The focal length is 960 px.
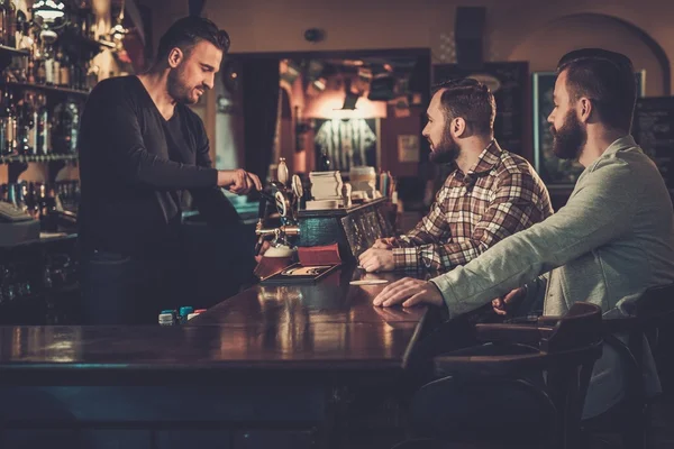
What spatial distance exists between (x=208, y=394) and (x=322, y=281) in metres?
1.44

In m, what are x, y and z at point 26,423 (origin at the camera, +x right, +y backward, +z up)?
(-0.61, -1.87, -0.39)

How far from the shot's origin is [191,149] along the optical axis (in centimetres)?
374

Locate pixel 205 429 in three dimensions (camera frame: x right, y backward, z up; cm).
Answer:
(-25, -182, -39)

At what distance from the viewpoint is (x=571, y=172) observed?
8742mm

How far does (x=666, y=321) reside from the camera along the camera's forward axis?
2.47 meters

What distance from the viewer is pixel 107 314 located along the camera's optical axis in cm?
331

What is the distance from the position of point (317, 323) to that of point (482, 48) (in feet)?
22.4

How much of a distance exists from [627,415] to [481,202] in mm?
1468

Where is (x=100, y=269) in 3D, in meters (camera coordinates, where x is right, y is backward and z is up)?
(-0.82, -3.33, -0.16)

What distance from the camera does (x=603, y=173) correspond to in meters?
2.55

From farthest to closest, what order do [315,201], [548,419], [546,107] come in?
[546,107], [315,201], [548,419]

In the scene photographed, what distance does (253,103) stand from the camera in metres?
10.8

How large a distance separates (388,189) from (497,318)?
2.23 m

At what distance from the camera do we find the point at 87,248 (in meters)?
3.36

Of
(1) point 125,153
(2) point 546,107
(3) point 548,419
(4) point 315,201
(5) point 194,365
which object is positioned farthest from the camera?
(2) point 546,107

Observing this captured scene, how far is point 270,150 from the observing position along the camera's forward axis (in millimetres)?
10688

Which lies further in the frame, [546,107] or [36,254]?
[546,107]

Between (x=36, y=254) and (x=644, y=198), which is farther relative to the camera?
(x=36, y=254)

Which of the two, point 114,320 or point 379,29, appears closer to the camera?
point 114,320

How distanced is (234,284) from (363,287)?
1890mm

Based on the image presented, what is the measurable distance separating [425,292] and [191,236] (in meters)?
1.82

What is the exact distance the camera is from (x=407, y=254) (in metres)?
3.56
